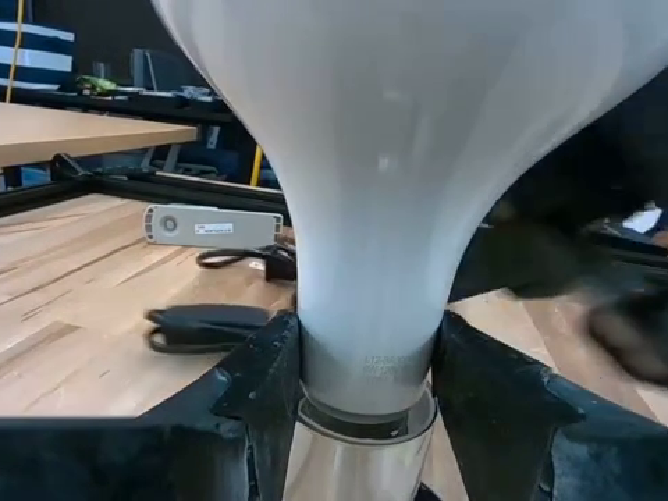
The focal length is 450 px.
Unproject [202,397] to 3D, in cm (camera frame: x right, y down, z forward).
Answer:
(-1.9, 2.1, 6.4)

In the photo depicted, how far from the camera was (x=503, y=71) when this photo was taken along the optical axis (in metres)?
0.062

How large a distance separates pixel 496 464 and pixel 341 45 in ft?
0.220

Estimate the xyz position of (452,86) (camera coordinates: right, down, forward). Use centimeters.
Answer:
(1.6, -2.2, 6.3)

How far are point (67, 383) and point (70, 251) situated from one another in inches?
7.29

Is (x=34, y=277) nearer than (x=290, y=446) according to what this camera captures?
No

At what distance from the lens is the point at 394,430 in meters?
0.101

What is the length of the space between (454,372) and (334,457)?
0.114ft

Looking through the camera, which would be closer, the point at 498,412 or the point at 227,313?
the point at 498,412

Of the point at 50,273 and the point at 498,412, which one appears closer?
the point at 498,412

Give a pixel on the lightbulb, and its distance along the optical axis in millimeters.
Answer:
[423,166], 71 millimeters

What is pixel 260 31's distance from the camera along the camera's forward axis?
0.203ft

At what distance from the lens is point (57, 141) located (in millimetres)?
598

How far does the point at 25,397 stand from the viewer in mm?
189

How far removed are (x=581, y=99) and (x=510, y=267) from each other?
129mm

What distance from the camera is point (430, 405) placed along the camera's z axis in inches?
4.24

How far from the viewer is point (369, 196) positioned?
76 mm

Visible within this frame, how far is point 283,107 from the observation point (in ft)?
0.228
